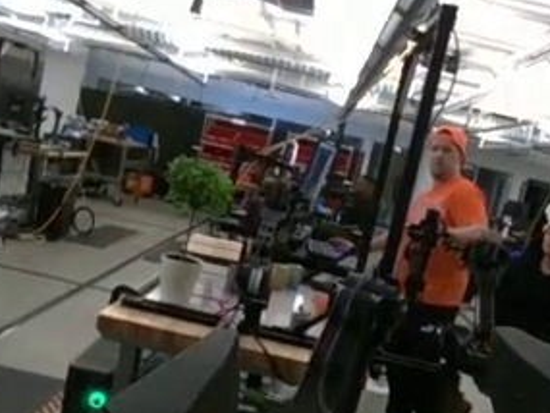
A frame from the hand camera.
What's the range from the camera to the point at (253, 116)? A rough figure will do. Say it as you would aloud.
Six hundred eight centimetres.
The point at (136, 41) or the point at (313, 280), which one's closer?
The point at (313, 280).
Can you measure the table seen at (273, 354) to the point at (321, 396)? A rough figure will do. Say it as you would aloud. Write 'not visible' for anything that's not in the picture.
One hundred sixteen centimetres.
